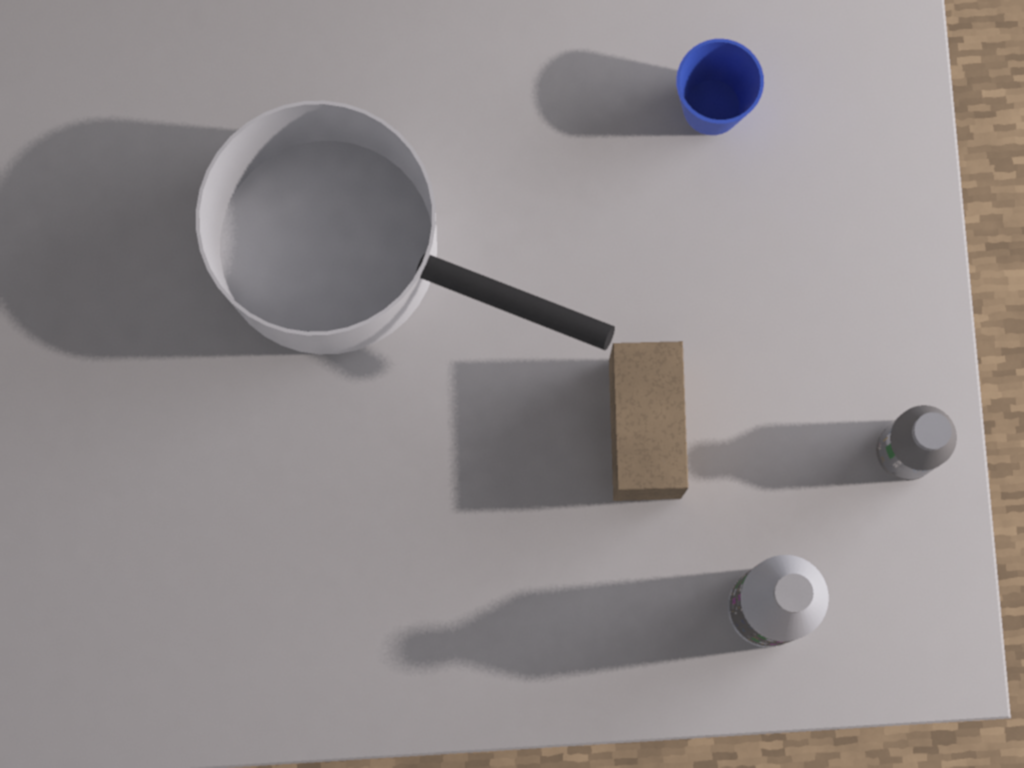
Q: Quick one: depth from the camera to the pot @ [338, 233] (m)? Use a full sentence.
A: Measured from the camera, the pot @ [338, 233] is 2.08 m away.
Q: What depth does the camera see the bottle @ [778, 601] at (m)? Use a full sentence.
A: The bottle @ [778, 601] sits 1.83 m from the camera.
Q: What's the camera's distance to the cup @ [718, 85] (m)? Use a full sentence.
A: The distance from the camera to the cup @ [718, 85] is 2.10 m.
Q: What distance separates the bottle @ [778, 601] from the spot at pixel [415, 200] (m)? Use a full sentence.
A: distance from the bottle @ [778, 601] to the spot at pixel [415, 200] is roughly 0.51 m
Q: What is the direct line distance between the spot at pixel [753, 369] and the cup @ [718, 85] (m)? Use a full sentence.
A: The distance of the spot at pixel [753, 369] from the cup @ [718, 85] is about 0.26 m.
